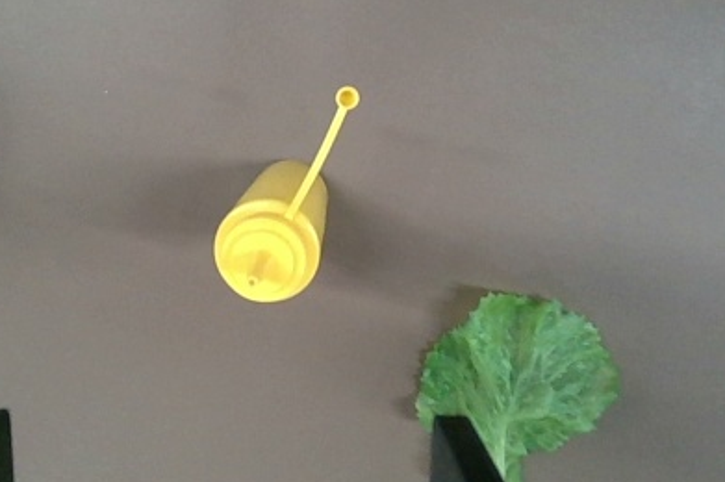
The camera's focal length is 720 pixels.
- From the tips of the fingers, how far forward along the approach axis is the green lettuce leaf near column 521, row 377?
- 10.5 in
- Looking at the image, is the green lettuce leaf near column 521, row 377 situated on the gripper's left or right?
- right
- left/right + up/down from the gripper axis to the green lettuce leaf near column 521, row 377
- 6.5 in right, 3.9 in down
